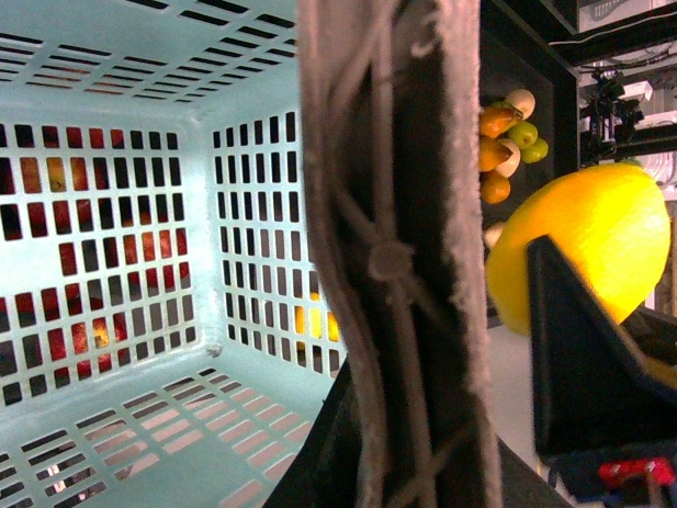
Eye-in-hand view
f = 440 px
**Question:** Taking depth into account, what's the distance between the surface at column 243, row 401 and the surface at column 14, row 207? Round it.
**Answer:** 19 cm.

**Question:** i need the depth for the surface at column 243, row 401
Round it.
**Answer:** 31 cm.

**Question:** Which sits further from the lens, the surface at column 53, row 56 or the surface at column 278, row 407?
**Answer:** The surface at column 278, row 407.

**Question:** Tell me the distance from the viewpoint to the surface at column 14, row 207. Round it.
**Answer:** 26 cm.

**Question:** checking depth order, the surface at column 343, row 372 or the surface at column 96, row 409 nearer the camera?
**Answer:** The surface at column 343, row 372.

